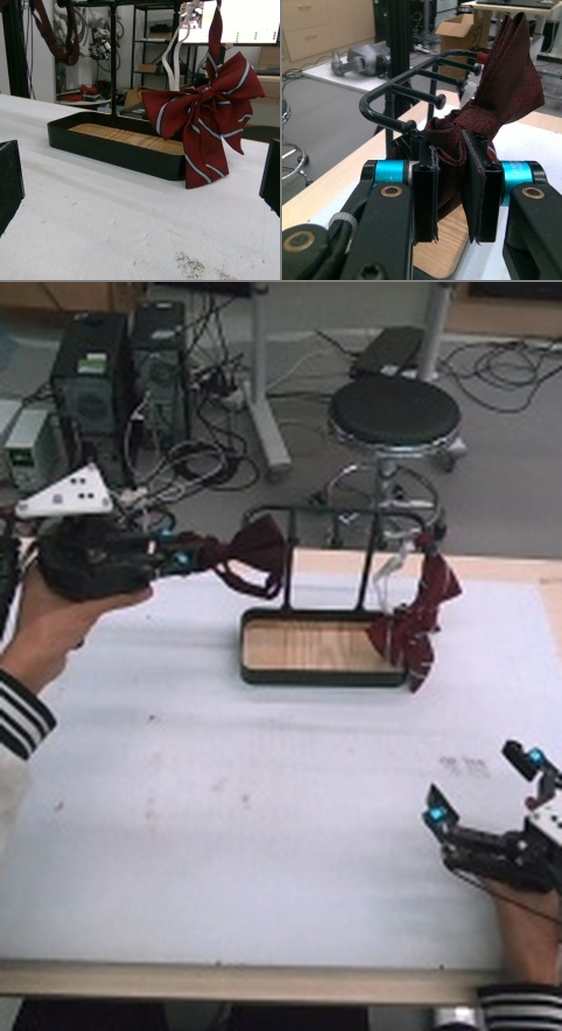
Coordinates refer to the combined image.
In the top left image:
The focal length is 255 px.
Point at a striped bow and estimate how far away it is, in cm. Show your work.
Location: (207, 117)
Opposite edges: (151, 122), (254, 72)
Span in pixels = √((254 - 151)² + (122 - 72)²) = 114 px
Real span ≈ 12.5 cm
Depth = focal length · real span / span in pixels = 255 · 12.5 / 114 = 28.0 cm
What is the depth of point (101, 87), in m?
3.295
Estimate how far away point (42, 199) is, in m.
0.230
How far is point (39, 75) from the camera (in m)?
2.394
